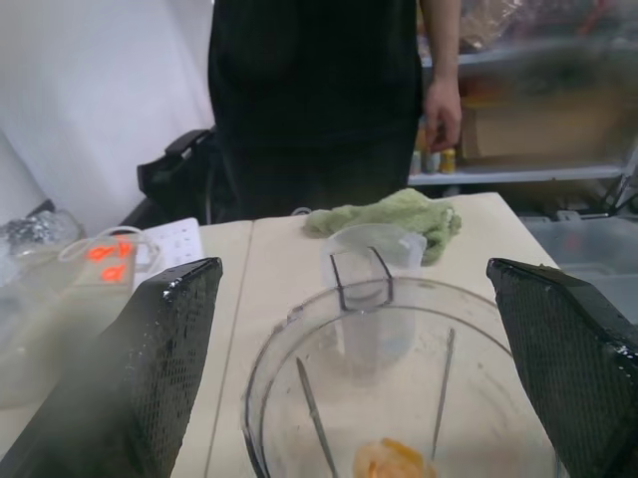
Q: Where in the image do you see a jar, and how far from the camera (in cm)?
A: [400, 397], 27.1 cm
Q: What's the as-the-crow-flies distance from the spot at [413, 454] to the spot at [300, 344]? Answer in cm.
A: 12.6
